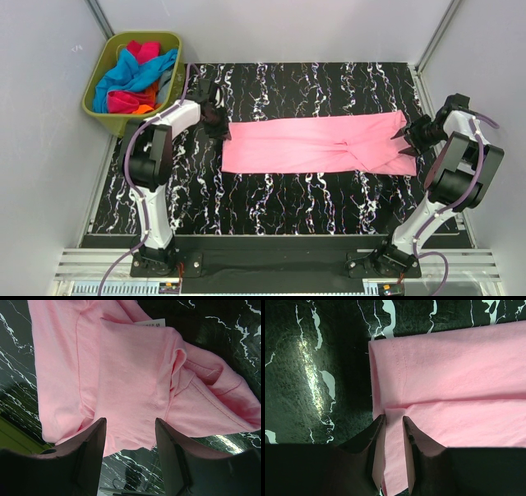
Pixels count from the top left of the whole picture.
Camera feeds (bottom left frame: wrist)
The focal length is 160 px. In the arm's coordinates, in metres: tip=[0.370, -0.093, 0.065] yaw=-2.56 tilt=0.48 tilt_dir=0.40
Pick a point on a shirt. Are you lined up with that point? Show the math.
Shirt: at (130, 361)
Spot straight below the gripper: (148, 391)
Gap right in the image ~ -0.020 m
Gap up in the image ~ 0.036 m
Image right, in the arm's axes = (cos(yaw), sin(yaw)) = (cos(-2.56), sin(-2.56)) = (-0.836, -0.549)
Image up, in the arm's axes = (-sin(yaw), cos(yaw)) = (0.549, -0.836)
Move = gap right * image right + gap up * image up = -0.020 * (-0.836, -0.549) + 0.036 * (0.549, -0.836) = (0.036, -0.019) m
New position = tip + move = (0.370, -0.093) + (0.036, -0.019) = (0.406, -0.112) m
Length of the move = sqrt(0.036**2 + (-0.019)**2) = 0.041 m
Lined up (within 0.02 m)? 0.041 >= 0.02, so no
